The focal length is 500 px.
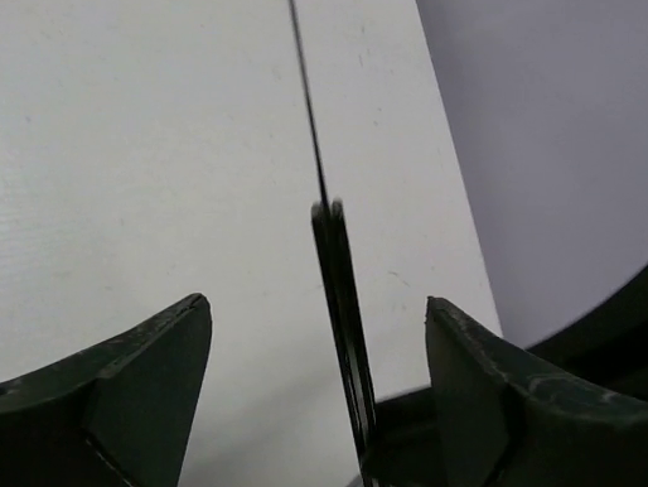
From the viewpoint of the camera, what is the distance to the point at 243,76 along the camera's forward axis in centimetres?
38.8

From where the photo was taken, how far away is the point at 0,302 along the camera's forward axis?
23.3 cm

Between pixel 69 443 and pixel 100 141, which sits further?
pixel 100 141

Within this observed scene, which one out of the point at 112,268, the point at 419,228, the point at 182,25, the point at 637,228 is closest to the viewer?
the point at 112,268

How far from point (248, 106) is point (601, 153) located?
47.7cm

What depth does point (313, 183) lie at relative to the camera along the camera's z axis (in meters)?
0.43

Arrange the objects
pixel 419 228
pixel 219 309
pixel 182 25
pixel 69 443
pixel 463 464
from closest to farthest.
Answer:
pixel 69 443, pixel 463 464, pixel 219 309, pixel 182 25, pixel 419 228

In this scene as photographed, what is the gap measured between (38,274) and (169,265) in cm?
7.5

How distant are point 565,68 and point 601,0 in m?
0.09

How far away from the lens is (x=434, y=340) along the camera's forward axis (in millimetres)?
129

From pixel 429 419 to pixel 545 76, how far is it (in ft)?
2.04

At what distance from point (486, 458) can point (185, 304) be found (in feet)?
0.28

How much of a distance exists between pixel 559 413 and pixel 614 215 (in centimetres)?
66.3

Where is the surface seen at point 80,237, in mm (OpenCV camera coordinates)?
(-131, -3, 267)

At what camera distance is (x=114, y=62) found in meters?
0.30

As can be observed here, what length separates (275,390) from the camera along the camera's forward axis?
0.35 meters

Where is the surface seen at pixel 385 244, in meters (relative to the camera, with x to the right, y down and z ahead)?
(0.062, 0.001, 0.499)

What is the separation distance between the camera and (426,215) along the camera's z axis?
0.58 meters

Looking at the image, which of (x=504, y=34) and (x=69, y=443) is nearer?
(x=69, y=443)

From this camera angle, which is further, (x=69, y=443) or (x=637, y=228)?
(x=637, y=228)

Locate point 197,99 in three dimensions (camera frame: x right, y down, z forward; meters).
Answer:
(-0.088, -0.101, 0.348)

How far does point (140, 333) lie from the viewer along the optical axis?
10.9 cm

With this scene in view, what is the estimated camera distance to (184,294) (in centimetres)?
31.0
